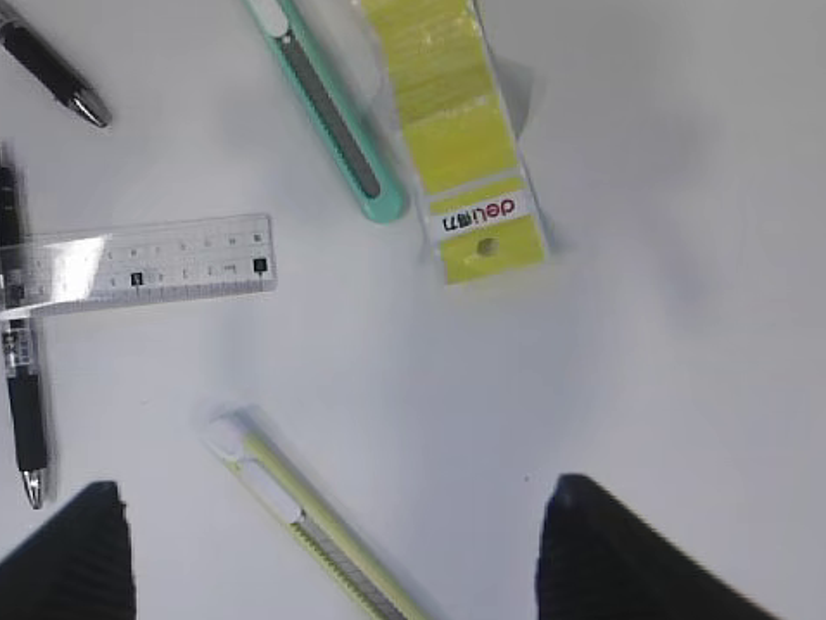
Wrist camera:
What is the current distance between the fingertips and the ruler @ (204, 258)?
About 220 mm.
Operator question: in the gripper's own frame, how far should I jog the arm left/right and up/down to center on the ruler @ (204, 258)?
Left 44 mm and down 39 mm.
